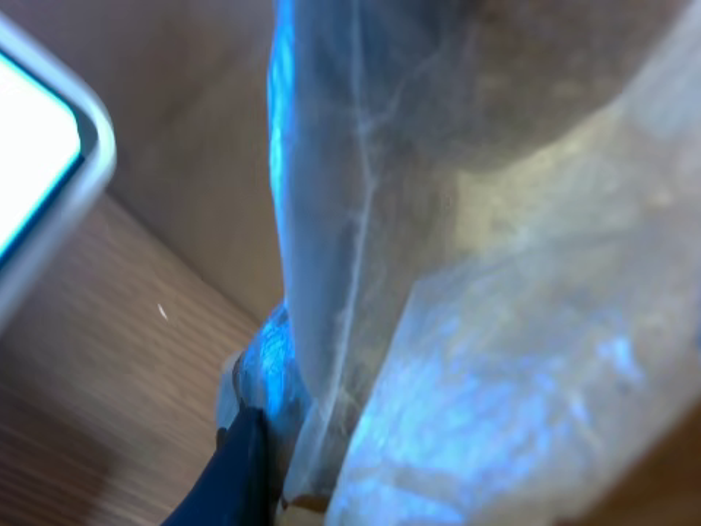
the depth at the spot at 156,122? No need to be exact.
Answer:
It's roughly 0.25 m from the lens.
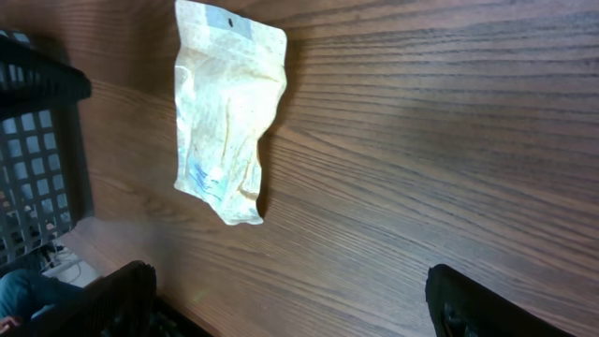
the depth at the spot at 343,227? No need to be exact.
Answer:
It's roughly 0.30 m from the lens.
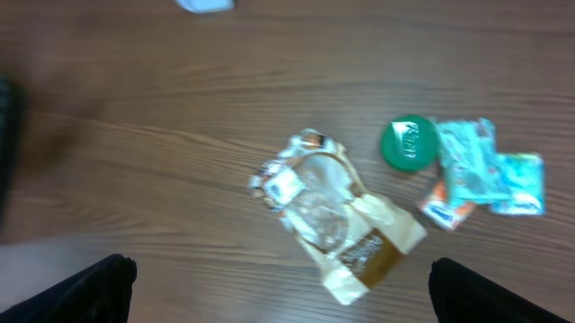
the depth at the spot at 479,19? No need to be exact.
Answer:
It's roughly 0.41 m from the lens.
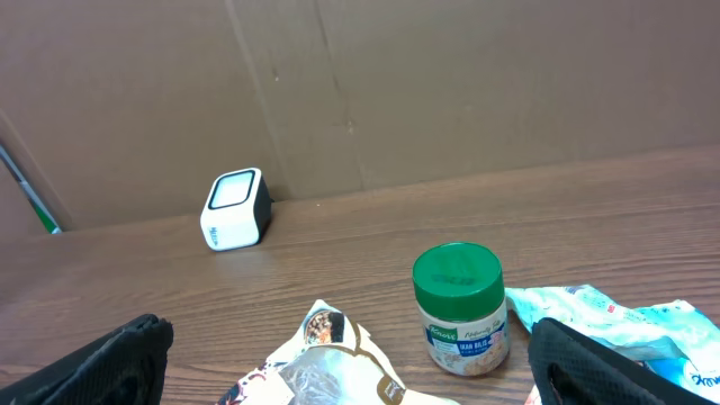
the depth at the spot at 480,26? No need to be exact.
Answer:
It's roughly 0.51 m from the lens.
